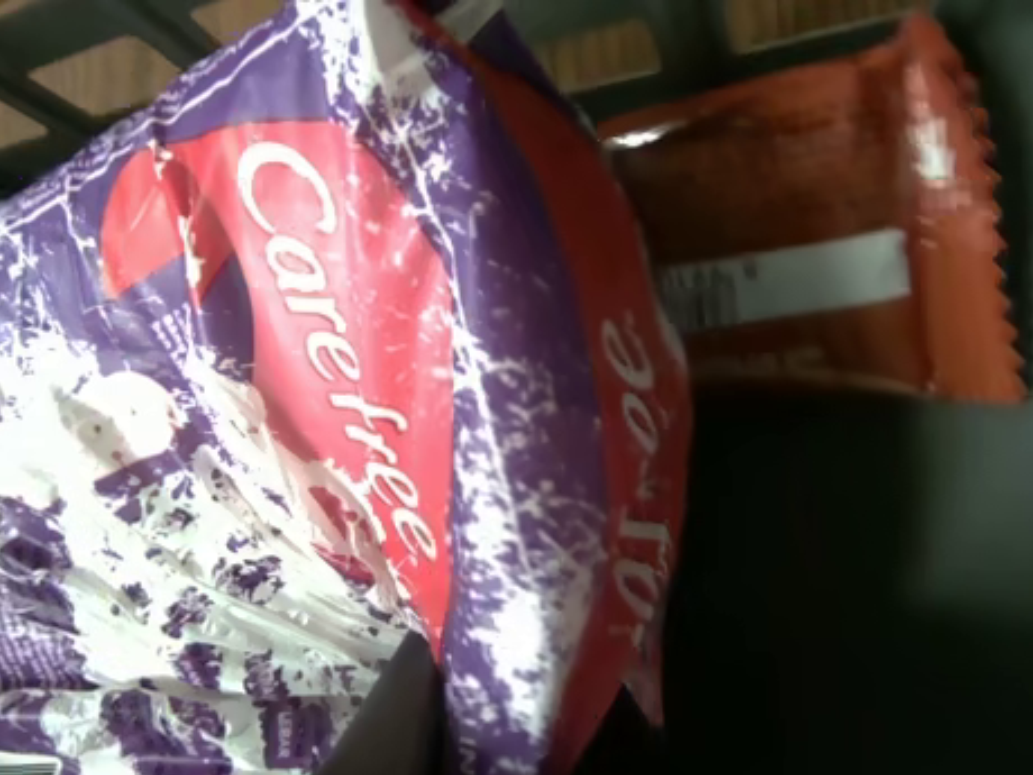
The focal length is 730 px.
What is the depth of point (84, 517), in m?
0.106
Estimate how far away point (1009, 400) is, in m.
0.096
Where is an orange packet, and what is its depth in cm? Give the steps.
Location: (827, 250)
Edges: (777, 74), (887, 390)
Apparent span = sqrt((887 - 777)^2 + (390 - 74)^2) = 335 px
True span ≈ 4.6 cm
Distance = focal length * true span / apparent span = 730 * 4.6 / 335 = 10.0 cm
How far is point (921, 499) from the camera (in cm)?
10.4
